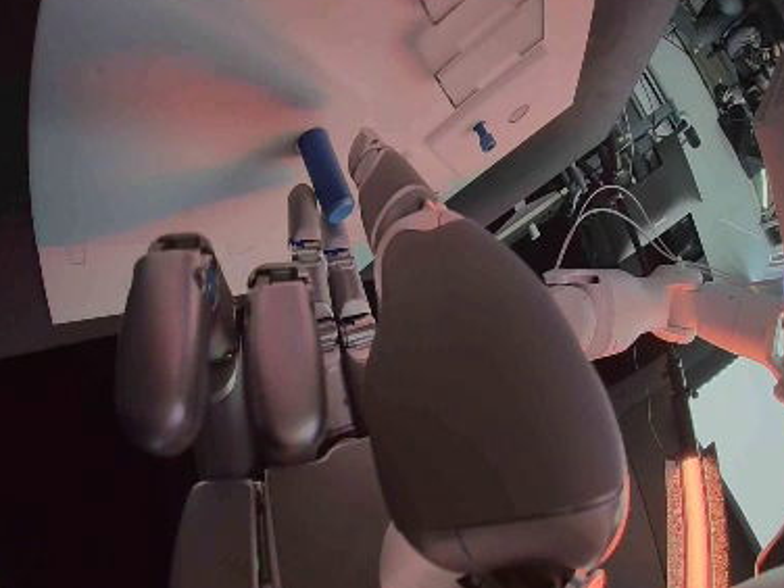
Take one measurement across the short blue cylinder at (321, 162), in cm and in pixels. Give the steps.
True size ≈ 4.4 cm
Edges: (309, 130), (343, 220)
Size in pixels = √((343 − 309)² + (220 − 130)²) = 96 px
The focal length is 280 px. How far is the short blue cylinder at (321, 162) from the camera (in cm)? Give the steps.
Distance from the camera = focal length × true size ÷ size in pixels = 280 × 4.4 ÷ 96 = 12.8 cm
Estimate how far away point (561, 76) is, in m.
0.207
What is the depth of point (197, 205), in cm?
13.1
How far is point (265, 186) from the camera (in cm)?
15.7
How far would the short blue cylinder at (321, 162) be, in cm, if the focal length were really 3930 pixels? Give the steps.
Distance from the camera = focal length × true size ÷ size in pixels = 3930 × 4.4 ÷ 96 = 180.1 cm
